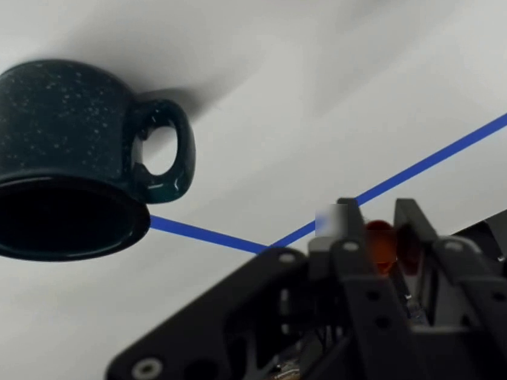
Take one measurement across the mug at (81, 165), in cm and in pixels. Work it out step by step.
Actual size ≈ 13.2 cm
Opposite edges: (55, 260), (107, 73)
Size in the image = √((107 - 55)² + (260 - 73)²) = 194 px
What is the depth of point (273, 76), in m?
0.335
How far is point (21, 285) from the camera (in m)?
0.544
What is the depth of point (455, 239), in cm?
13.1
